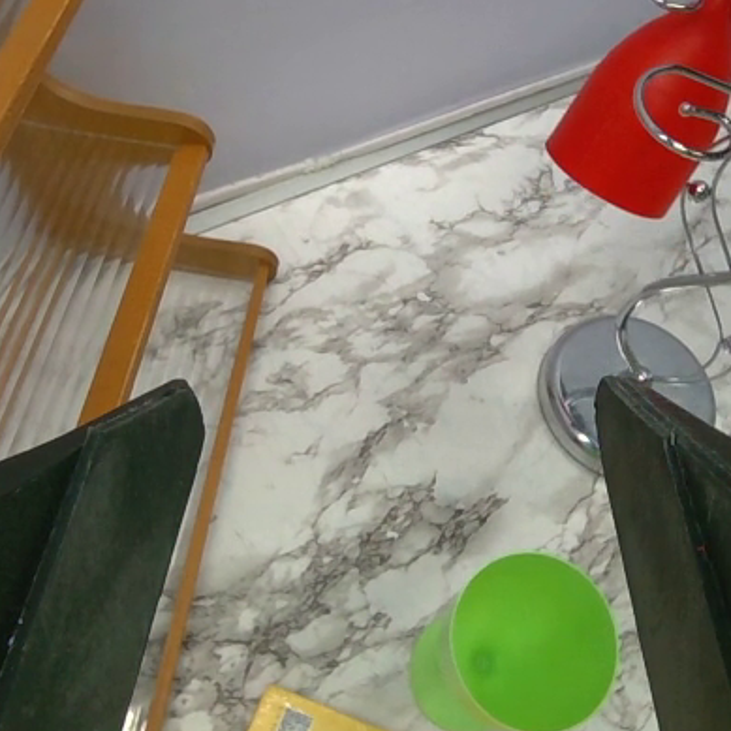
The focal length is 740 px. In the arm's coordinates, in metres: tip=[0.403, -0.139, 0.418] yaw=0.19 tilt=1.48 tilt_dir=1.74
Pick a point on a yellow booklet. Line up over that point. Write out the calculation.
Yellow booklet: pixel (290, 716)
Spot straight below the gripper: (326, 679)
Offset right in the image ≈ -0.021 m
Offset up in the image ≈ -0.023 m
Image right, in the arm's axes = (cos(yaw), sin(yaw)) = (cos(0.19), sin(0.19)) = (0.982, 0.189)
Image up, in the arm's axes = (-sin(yaw), cos(yaw)) = (-0.189, 0.982)
Move = offset right · image right + offset up · image up = -0.021 · (0.982, 0.189) + (-0.023) · (-0.189, 0.982) = (-0.016, -0.027) m
Goal = tip + move = (0.403, -0.139) + (-0.016, -0.027) = (0.387, -0.166) m
Length of the move = √((-0.016)² + (-0.027)²) = 0.031 m
Lined up already (within 0.02 m)? 0.031 ≥ 0.02, so no
